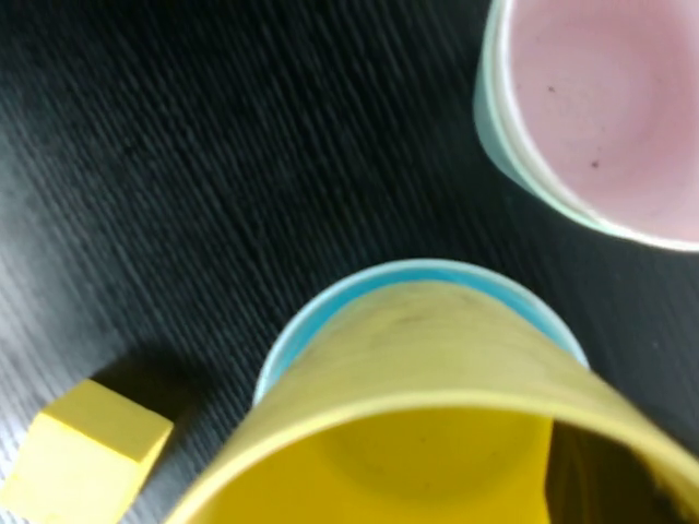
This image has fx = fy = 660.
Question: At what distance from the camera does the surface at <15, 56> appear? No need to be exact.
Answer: 0.22 metres

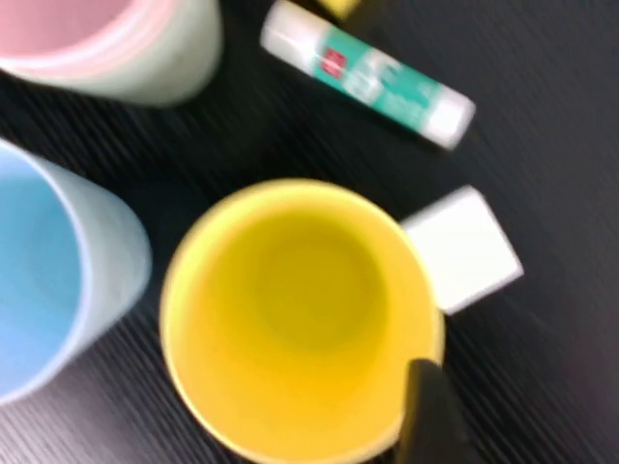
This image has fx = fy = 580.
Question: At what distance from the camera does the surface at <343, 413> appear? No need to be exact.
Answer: 0.20 metres

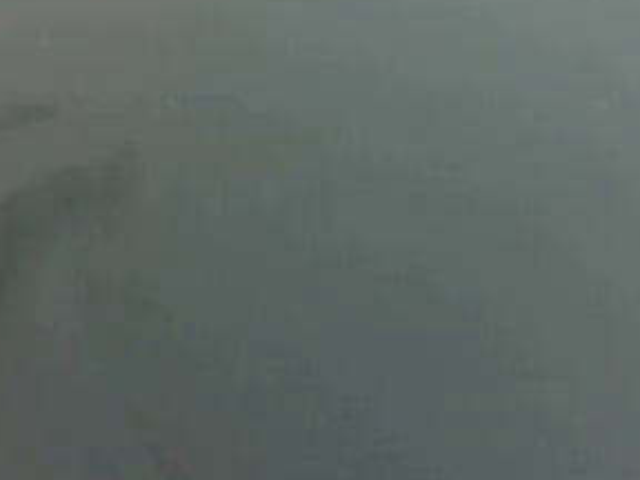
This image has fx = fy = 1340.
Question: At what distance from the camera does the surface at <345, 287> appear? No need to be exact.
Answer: 0.26 metres

